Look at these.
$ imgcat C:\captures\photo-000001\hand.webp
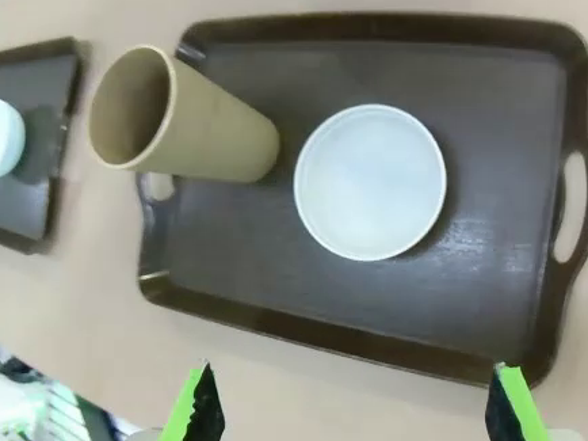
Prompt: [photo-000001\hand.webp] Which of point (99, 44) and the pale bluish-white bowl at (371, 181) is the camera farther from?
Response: point (99, 44)

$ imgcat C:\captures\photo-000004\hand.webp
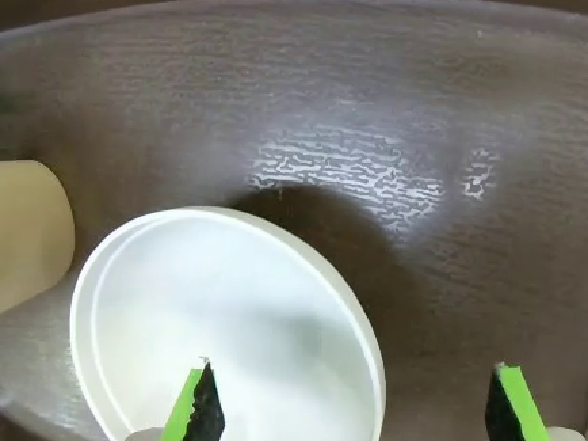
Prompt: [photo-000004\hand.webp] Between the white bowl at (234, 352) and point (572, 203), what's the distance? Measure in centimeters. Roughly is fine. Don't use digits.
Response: thirteen centimetres

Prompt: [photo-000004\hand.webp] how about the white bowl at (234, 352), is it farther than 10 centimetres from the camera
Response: yes

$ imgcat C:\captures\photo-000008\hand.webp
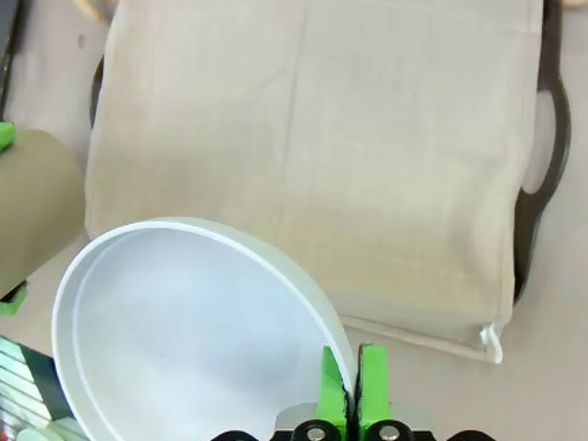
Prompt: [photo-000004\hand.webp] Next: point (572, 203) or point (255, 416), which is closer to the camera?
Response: point (572, 203)

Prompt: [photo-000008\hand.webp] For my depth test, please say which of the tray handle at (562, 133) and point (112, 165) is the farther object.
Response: point (112, 165)

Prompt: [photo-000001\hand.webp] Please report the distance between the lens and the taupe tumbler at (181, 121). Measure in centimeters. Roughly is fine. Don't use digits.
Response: thirty-one centimetres

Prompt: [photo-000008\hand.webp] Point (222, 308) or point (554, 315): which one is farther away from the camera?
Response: point (554, 315)

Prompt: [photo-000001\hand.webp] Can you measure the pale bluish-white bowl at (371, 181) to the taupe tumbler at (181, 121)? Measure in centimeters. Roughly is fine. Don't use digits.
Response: sixteen centimetres

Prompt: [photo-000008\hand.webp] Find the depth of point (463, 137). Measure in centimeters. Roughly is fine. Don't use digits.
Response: thirty-seven centimetres

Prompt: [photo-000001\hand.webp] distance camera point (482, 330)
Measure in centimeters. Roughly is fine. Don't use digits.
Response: thirty-six centimetres

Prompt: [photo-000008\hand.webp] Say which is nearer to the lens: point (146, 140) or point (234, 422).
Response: point (234, 422)

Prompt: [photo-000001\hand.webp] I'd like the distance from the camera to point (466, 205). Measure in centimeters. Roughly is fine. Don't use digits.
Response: thirty-seven centimetres

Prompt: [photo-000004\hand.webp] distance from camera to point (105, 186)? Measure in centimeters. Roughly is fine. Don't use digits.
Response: twenty-one centimetres

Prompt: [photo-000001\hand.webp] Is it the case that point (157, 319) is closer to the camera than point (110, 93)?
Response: no

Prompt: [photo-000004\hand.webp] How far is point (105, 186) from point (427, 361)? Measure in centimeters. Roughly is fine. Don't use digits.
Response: sixteen centimetres

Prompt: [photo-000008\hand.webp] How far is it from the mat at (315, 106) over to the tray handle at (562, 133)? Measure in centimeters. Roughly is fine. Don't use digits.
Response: twenty centimetres

